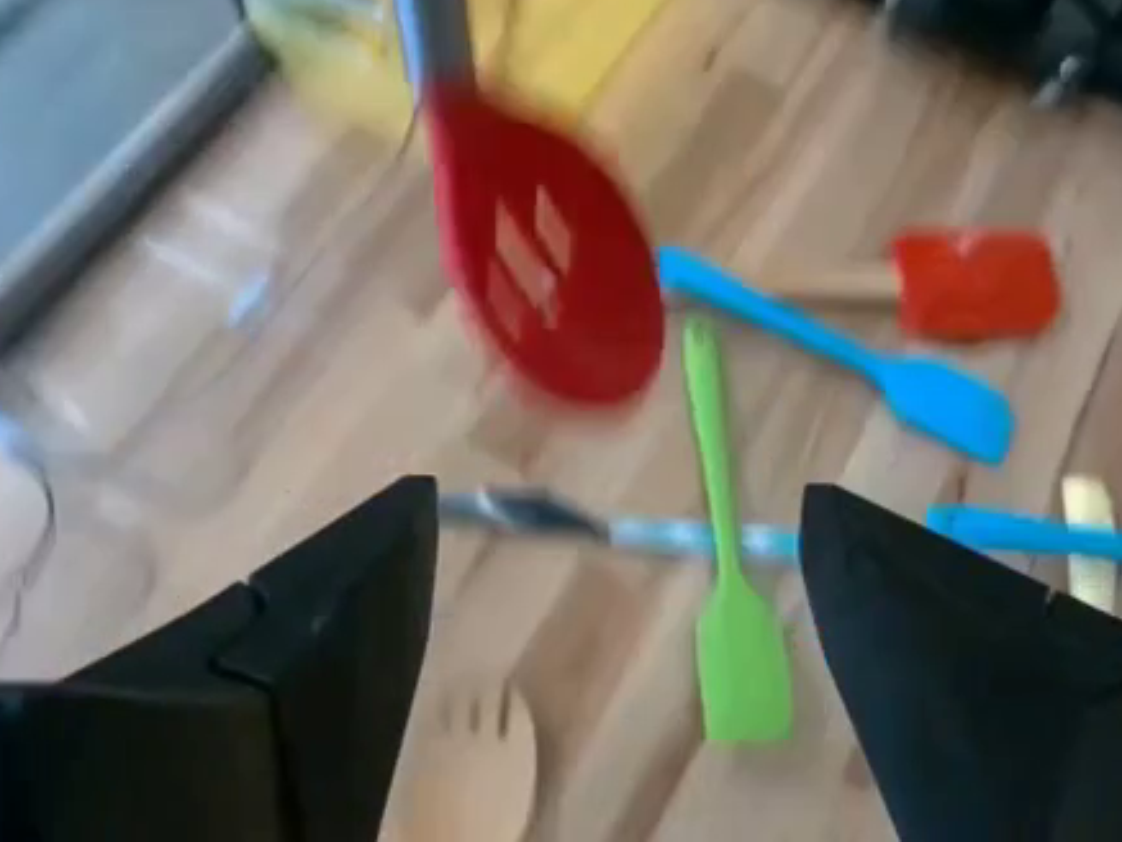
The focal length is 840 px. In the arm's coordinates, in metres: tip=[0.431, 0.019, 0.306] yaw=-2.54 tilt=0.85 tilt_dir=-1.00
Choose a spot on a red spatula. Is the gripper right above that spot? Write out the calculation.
Red spatula: pixel (966, 278)
Going straight down, the gripper lands at: (550, 752)
Gap right in the picture ≈ 0.224 m
Gap up in the picture ≈ 0.229 m
Picture right, in the arm's axes = (cos(yaw), sin(yaw)) = (cos(-2.54), sin(-2.54)) = (-0.824, -0.566)
Picture up, in the arm's axes = (-sin(yaw), cos(yaw)) = (0.566, -0.824)
Move = gap right * picture right + gap up * picture up = 0.224 * (-0.824, -0.566) + 0.229 * (0.566, -0.824) = (-0.055, -0.315) m
New position = tip + move = (0.431, 0.019) + (-0.055, -0.315) = (0.376, -0.296) m
Length of the move = sqrt((-0.055)^2 + (-0.315)^2) = 0.320 m
Lined up (within 0.02 m)? 0.320 >= 0.02, so no
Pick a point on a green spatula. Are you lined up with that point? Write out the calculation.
Green spatula: pixel (745, 676)
Going straight down, the gripper lands at: (550, 752)
Gap right in the picture ≈ 0.085 m
Gap up in the picture ≈ 0.028 m
Picture right, in the arm's axes = (cos(yaw), sin(yaw)) = (cos(-2.54), sin(-2.54)) = (-0.824, -0.566)
Picture up, in the arm's axes = (-sin(yaw), cos(yaw)) = (0.566, -0.824)
Move = gap right * picture right + gap up * picture up = 0.085 * (-0.824, -0.566) + 0.028 * (0.566, -0.824) = (-0.054, -0.071) m
New position = tip + move = (0.431, 0.019) + (-0.054, -0.071) = (0.377, -0.052) m
Length of the move = sqrt((-0.054)^2 + (-0.071)^2) = 0.089 m
Lined up (within 0.02 m)? 0.089 >= 0.02, so no
